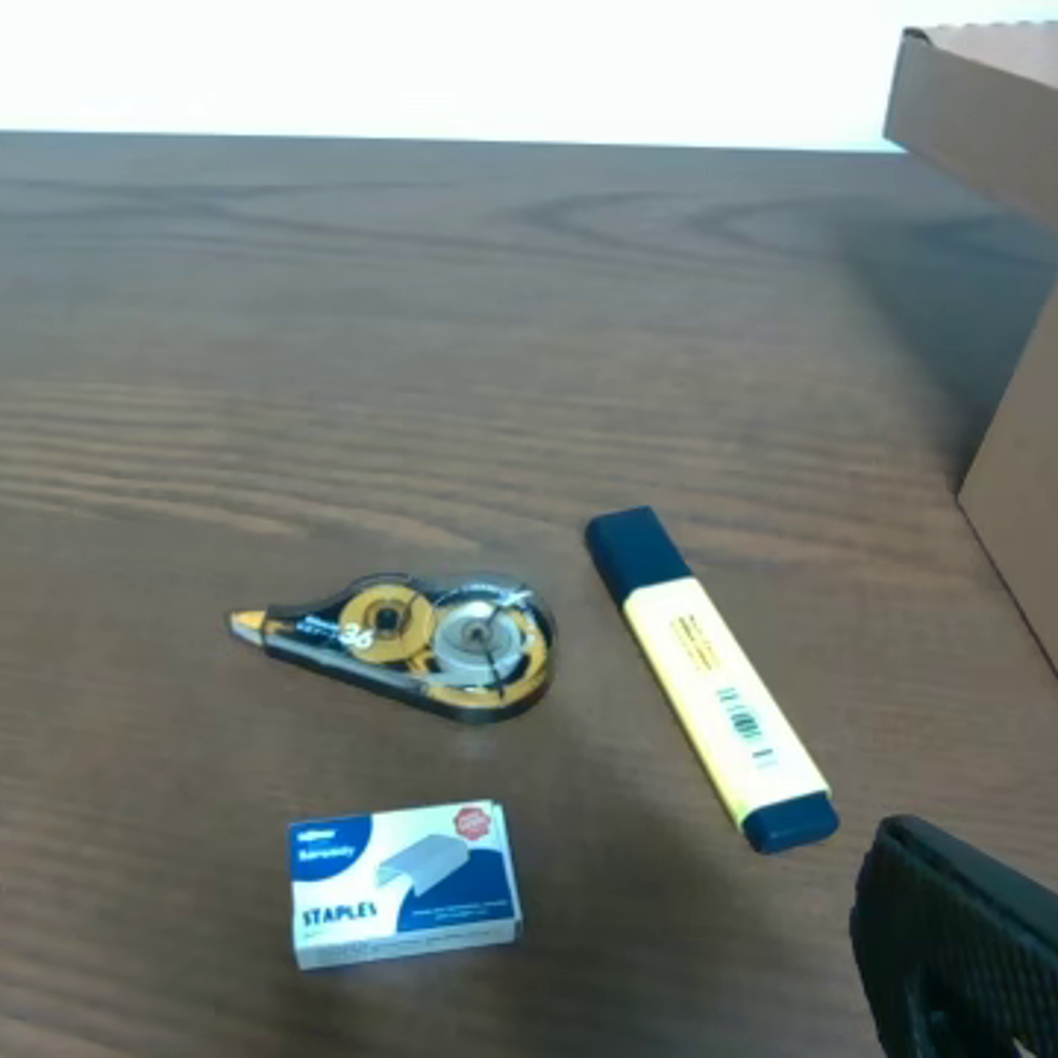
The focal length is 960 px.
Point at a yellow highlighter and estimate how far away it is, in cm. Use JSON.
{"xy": [771, 789], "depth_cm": 23.9}
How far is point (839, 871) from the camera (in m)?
0.237
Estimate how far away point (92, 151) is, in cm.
58.6
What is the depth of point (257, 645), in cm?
29.5
